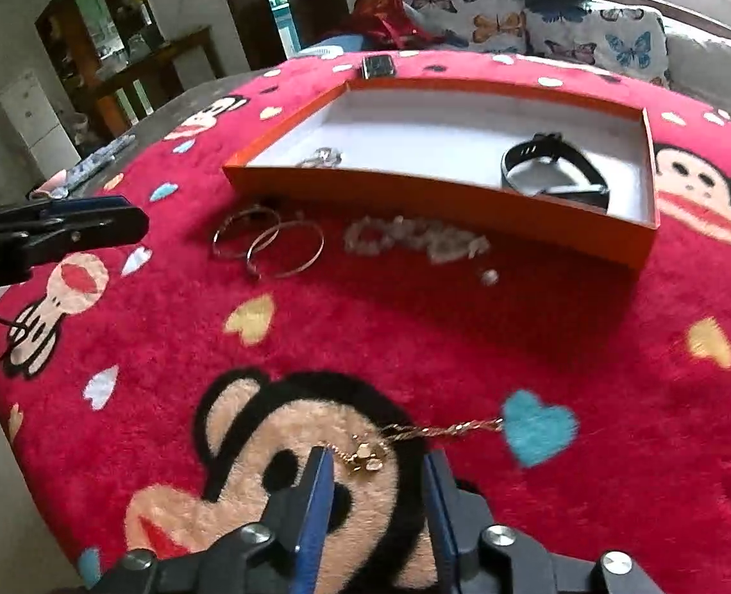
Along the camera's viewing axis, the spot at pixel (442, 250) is 20.7 cm out.
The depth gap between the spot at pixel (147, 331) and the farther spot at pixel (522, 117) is 8.9 cm.
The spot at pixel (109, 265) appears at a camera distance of 28.6 cm.
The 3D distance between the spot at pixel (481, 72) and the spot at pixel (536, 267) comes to 36.0 cm.
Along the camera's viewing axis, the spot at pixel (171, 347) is 20.2 cm out.
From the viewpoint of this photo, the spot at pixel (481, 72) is 42.1 cm away.
